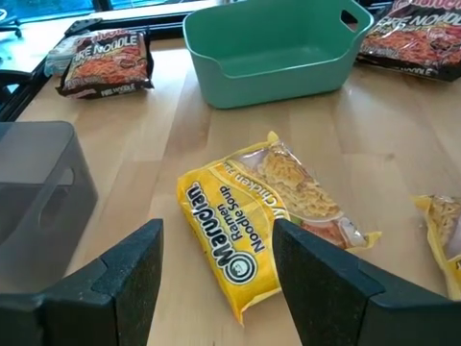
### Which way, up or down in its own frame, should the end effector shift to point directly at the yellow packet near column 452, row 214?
Move the gripper down.

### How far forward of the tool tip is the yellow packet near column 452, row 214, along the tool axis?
Still 10 cm.

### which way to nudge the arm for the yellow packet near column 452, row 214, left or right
right

